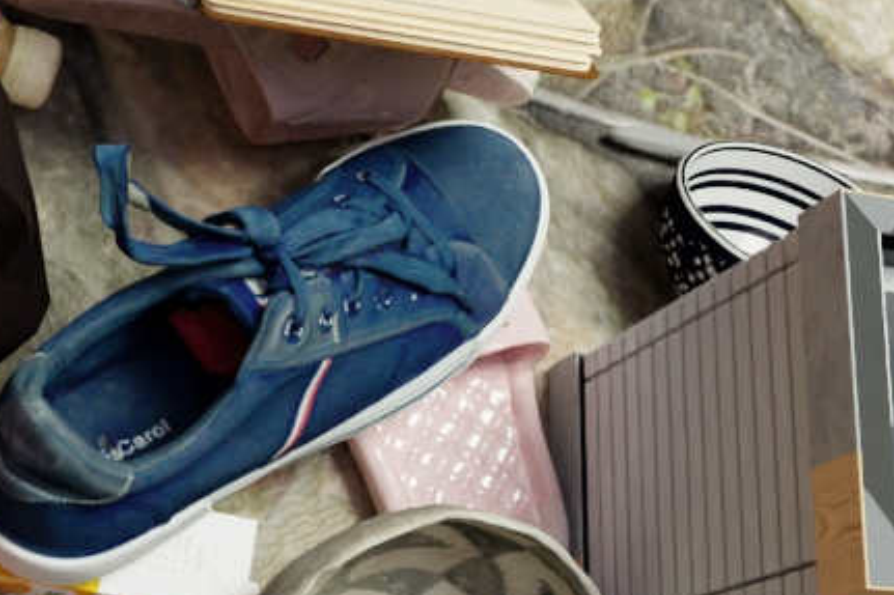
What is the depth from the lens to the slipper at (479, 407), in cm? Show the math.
Edges: (526, 288), (526, 524)
Physical size across the view ≈ 10.4 cm
Size in the image = 524 - 288 = 236 px
Focal length ≈ 1900 px
Distance from the camera = focal length × physical size / size in the image = 1900 × 10.4 / 236 = 83.7 cm
